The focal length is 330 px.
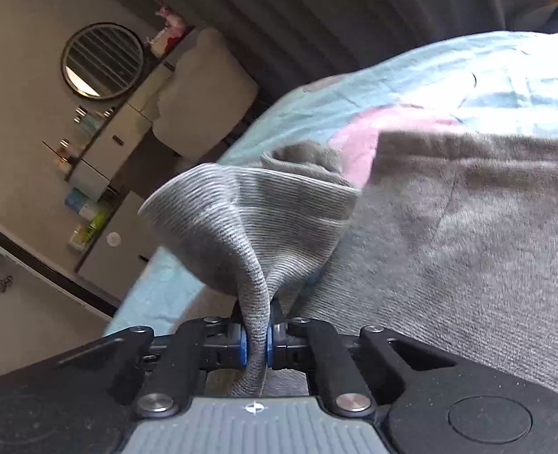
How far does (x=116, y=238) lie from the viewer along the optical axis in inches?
46.90

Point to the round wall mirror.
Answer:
(102, 59)

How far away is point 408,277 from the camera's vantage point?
127 mm

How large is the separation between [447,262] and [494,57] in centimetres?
19.0

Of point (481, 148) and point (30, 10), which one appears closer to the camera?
point (481, 148)

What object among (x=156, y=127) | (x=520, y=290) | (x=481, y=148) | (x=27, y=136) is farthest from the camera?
(x=27, y=136)

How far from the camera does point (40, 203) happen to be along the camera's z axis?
1306mm

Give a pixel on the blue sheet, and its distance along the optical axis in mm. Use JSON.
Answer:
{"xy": [451, 70], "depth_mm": 217}

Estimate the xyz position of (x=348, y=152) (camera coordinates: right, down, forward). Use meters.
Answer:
(0.050, -0.053, 0.232)

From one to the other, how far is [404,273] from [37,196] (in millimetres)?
1686

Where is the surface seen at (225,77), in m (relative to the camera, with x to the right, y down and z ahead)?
(-0.187, -0.543, 1.125)

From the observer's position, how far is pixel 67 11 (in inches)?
49.31

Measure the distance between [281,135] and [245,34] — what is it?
1.129 m

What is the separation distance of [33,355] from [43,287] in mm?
413

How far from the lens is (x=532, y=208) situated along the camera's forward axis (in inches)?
3.94

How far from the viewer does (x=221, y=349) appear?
3.53 inches

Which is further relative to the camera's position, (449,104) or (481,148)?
(449,104)

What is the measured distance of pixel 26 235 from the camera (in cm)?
127.3

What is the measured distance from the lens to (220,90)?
44.17 inches

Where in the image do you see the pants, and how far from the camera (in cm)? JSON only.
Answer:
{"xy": [474, 245], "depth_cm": 11.3}
